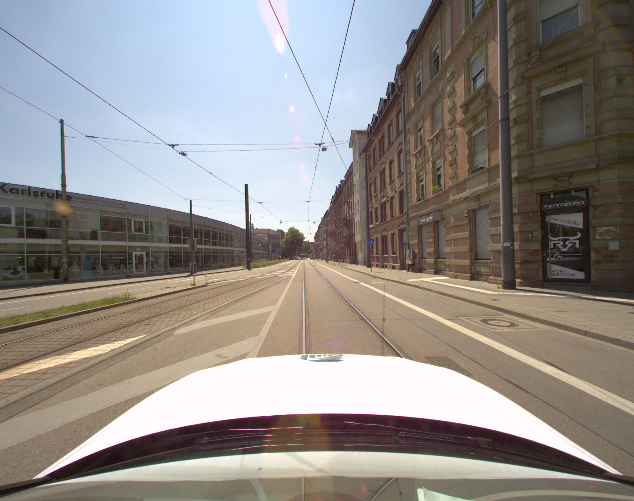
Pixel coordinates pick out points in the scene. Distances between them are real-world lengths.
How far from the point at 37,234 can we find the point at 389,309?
2897 centimetres

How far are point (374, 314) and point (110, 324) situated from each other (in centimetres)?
638

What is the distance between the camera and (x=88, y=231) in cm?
2281

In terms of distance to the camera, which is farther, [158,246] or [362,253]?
[362,253]

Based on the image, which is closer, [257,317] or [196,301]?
[257,317]

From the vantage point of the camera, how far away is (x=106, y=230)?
29.1 metres

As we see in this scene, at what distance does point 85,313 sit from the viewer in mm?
7697

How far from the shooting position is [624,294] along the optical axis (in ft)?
24.4

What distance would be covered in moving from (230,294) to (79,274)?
20.7 meters

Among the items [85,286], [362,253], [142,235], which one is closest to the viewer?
[85,286]

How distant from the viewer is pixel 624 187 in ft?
26.6

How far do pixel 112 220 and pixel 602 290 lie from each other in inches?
1424

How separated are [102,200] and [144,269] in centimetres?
719

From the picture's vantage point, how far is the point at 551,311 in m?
6.05

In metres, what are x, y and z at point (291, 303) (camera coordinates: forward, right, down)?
(8.40, -0.82, 1.69)

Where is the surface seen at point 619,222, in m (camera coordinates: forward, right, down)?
(7.99, 9.31, -0.83)

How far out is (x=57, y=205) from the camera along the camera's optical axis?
21243mm

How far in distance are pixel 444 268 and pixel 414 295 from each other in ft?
23.3

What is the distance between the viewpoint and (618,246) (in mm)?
8038

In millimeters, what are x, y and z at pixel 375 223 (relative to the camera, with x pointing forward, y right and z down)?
(29209, 6576, -2988)

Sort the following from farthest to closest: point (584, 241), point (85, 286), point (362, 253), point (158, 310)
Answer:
1. point (362, 253)
2. point (85, 286)
3. point (584, 241)
4. point (158, 310)

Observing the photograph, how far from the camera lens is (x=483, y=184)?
11.4 meters

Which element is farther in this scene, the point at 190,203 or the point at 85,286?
the point at 190,203
